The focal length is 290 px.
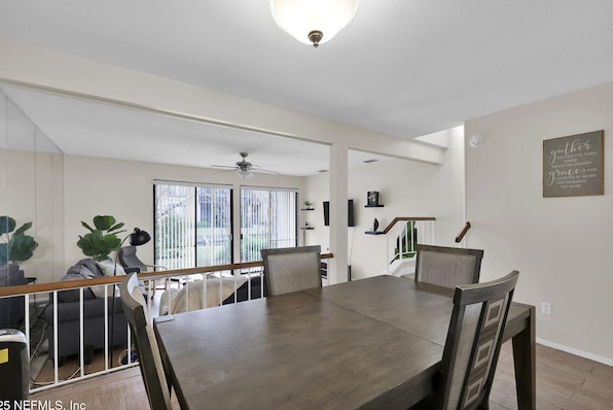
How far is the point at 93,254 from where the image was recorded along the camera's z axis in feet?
12.0

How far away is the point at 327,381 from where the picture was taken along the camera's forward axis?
2.95ft

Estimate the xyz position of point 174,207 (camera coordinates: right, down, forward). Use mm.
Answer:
(-2736, 52, 5906)

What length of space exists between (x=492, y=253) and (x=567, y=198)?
0.86 m

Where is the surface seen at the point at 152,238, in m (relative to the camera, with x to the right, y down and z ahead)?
(-3.01, 0.65, 5.58)

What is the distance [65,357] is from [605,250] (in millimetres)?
5155

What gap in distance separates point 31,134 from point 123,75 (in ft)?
6.66

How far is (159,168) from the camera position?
5.68m

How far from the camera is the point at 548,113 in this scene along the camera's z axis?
279 centimetres

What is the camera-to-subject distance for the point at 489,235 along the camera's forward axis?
321cm

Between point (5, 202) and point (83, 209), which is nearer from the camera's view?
point (5, 202)

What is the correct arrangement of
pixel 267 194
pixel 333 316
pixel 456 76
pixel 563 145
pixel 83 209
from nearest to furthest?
1. pixel 333 316
2. pixel 456 76
3. pixel 563 145
4. pixel 83 209
5. pixel 267 194

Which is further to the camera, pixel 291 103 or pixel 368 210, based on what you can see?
pixel 368 210

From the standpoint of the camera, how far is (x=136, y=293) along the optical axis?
102cm

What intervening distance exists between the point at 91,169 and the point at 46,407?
4323 mm

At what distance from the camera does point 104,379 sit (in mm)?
2083

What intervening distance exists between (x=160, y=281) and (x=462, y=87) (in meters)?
5.88

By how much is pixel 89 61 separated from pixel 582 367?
436cm

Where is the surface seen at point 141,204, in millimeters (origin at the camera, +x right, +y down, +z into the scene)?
(-3170, -11, 5468)

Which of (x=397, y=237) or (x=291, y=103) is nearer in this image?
(x=291, y=103)

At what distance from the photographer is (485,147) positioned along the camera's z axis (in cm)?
325

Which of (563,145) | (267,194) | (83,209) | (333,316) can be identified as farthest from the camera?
(267,194)

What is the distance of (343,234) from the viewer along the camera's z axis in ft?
10.5
